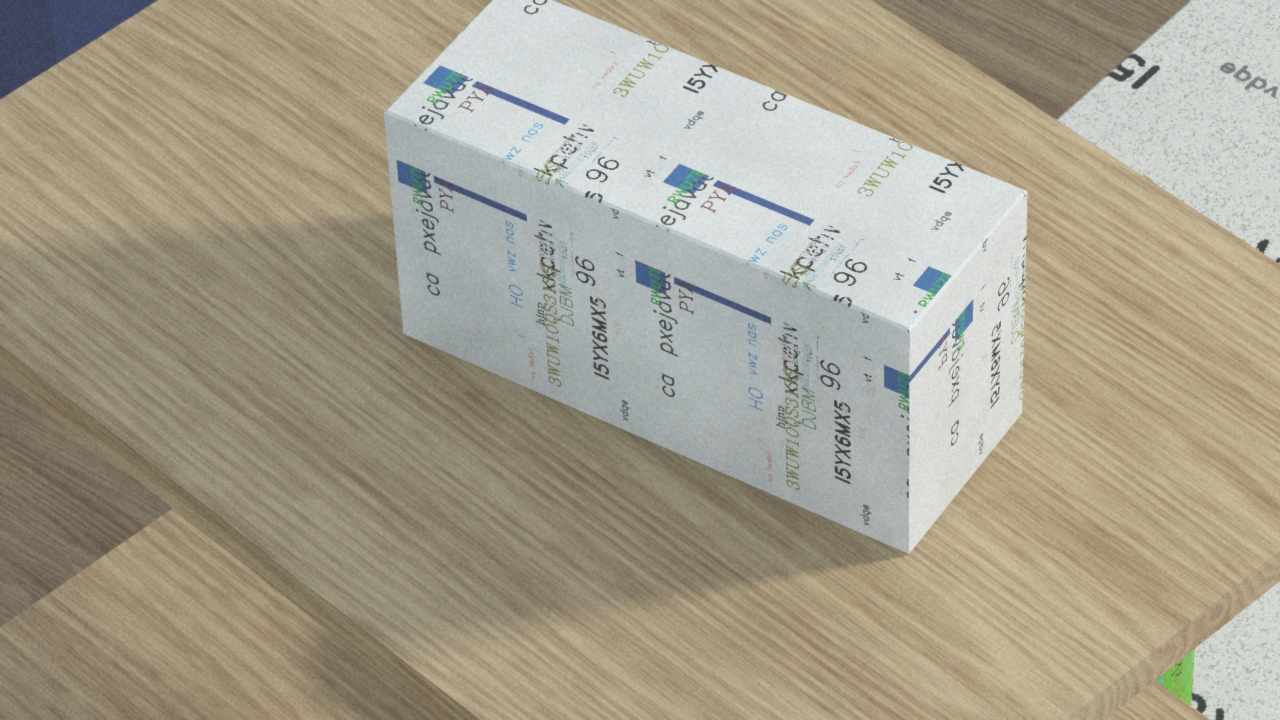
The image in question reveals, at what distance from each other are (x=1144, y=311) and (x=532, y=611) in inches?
8.58

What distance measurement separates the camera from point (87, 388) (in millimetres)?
1670

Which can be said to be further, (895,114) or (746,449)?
(895,114)

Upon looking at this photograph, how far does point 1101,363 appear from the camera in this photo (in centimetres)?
166.4

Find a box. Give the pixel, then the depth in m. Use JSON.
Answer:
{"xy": [710, 264], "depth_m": 1.576}

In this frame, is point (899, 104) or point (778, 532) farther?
point (899, 104)

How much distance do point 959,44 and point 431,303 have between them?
6.475ft

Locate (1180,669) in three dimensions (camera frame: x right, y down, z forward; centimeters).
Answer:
(20.1, 11.5, 206.5)

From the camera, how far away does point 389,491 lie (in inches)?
64.41

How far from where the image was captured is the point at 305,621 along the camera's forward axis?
6.244ft

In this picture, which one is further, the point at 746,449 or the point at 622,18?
the point at 622,18

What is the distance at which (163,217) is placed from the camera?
1721 millimetres

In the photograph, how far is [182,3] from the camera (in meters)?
1.792

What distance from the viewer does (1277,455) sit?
5.364 feet

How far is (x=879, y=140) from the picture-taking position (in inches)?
63.00

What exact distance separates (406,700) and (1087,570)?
34.6cm

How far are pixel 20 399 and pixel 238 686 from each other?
1547 millimetres

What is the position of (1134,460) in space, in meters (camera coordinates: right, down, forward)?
(0.146, 0.030, 1.635)
